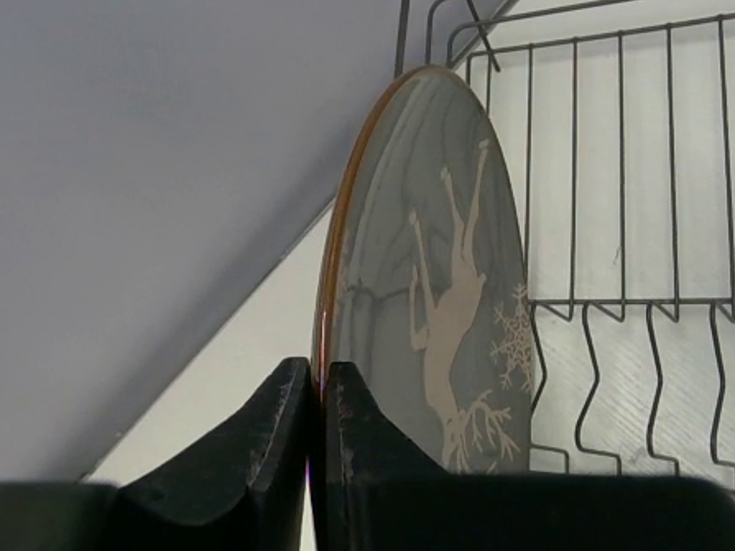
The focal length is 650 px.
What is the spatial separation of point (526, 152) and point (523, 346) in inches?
10.27

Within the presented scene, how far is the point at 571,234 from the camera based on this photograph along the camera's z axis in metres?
0.445

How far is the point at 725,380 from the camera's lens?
15.20 inches

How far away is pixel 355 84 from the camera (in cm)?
51.8

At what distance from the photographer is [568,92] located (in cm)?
47.7

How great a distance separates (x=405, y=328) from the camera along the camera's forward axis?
17.0cm

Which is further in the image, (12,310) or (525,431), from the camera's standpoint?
(12,310)

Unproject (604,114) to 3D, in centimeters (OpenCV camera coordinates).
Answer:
(16.7, -11.3, 46.2)

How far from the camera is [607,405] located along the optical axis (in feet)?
1.331

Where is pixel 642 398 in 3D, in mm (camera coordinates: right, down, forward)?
(170, 77, 400)

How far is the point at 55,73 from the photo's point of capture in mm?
344

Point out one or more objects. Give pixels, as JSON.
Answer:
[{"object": "dark wire dish rack", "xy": [681, 173]}]

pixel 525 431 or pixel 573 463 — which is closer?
pixel 525 431

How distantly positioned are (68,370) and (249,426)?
1.525 ft

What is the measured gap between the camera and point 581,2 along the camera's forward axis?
1.617 feet

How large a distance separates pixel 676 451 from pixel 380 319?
1.003ft

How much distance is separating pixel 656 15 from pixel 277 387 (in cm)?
46.2
